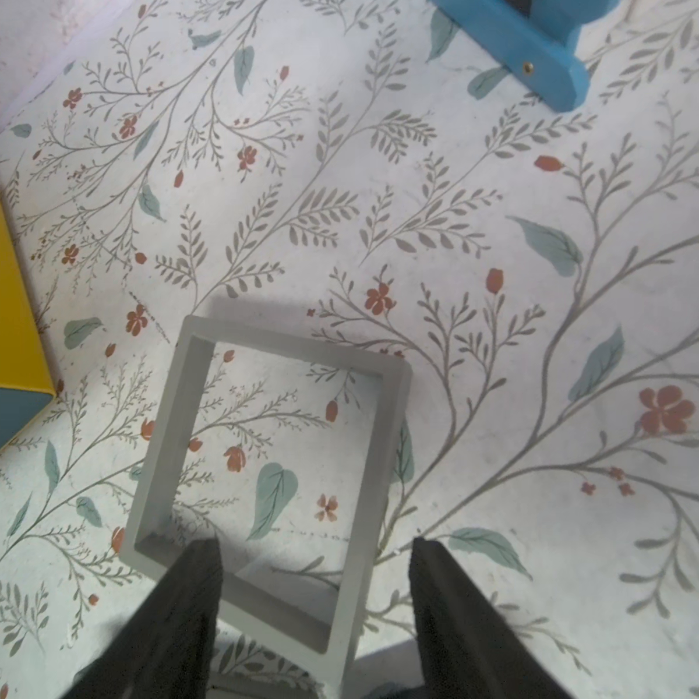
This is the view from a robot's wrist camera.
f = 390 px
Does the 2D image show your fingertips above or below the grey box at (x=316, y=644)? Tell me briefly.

In the 2D image, the fingertips are above the grey box at (x=316, y=644).

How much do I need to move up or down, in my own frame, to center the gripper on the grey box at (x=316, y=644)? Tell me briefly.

Go 7.3 centimeters down.

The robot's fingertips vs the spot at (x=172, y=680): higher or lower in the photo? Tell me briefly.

The robot's fingertips are higher in the photo.

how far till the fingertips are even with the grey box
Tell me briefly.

2.2 centimeters or so.

